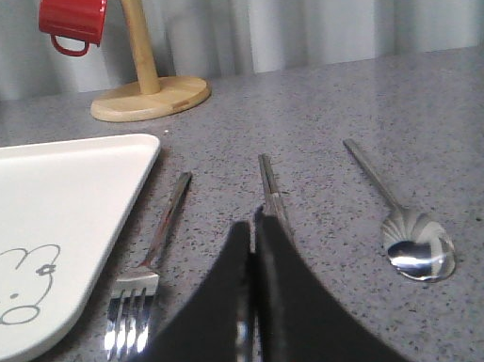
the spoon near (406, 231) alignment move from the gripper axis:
8.7 centimeters right / 7.9 centimeters down
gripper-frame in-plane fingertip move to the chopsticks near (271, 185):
1.4 centimeters right / 9.3 centimeters down
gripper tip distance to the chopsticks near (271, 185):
23.3 centimeters
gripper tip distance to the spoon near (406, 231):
17.6 centimeters
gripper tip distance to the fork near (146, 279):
15.1 centimeters
